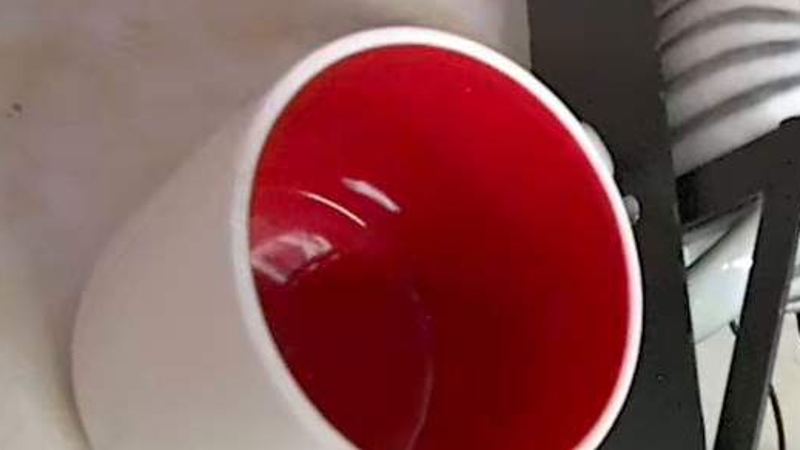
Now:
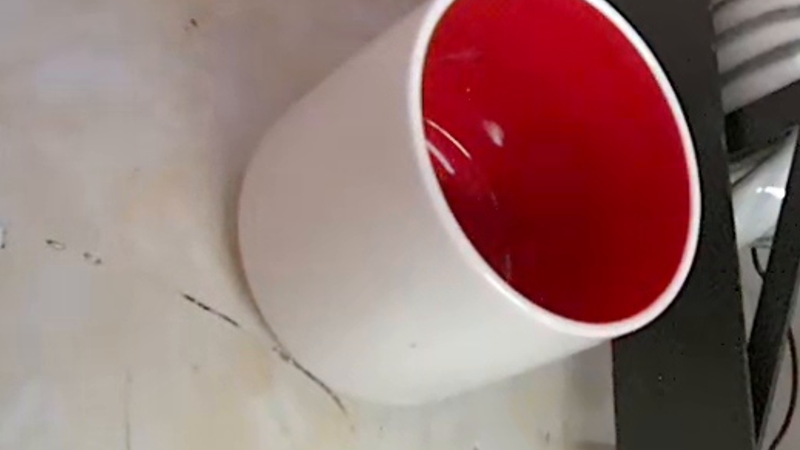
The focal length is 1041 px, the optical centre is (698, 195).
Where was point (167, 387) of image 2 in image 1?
out of view
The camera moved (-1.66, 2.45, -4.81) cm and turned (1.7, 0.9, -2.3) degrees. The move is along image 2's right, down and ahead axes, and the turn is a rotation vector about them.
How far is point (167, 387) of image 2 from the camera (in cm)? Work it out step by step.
Same point in image 1: out of view, so can't triangulate
Estimated depth ~ 23.1 cm
